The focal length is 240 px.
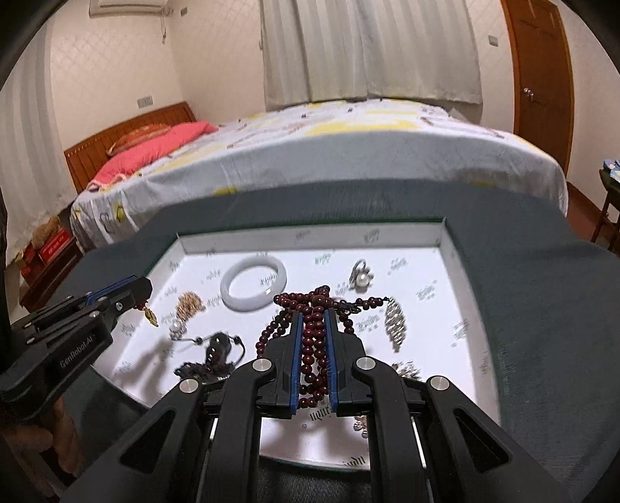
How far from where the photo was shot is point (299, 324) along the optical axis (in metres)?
0.105

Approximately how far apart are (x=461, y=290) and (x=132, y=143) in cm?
158.0

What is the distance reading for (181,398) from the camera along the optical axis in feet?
0.180

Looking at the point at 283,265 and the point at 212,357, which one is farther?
the point at 283,265

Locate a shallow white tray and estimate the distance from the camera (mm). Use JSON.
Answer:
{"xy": [310, 240], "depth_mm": 255}

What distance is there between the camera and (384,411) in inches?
2.06

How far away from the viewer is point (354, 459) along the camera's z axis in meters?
0.098

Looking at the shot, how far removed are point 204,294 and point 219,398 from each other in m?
0.189

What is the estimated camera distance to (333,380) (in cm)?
6.9

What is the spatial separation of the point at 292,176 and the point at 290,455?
475 millimetres

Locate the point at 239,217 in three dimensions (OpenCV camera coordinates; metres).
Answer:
(-0.124, -0.059, 0.403)

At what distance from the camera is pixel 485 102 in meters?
1.198

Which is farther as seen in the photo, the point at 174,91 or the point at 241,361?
the point at 174,91

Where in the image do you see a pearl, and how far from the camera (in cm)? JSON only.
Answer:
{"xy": [361, 275], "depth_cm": 19.9}

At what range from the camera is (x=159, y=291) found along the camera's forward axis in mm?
250

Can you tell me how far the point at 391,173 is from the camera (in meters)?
0.429

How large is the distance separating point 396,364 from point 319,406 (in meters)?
0.059

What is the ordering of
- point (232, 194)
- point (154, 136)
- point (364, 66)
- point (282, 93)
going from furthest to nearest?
1. point (282, 93)
2. point (364, 66)
3. point (154, 136)
4. point (232, 194)

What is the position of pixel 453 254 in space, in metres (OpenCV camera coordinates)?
(0.128, 0.002, 0.187)

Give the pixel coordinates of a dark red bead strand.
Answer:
[312, 341]
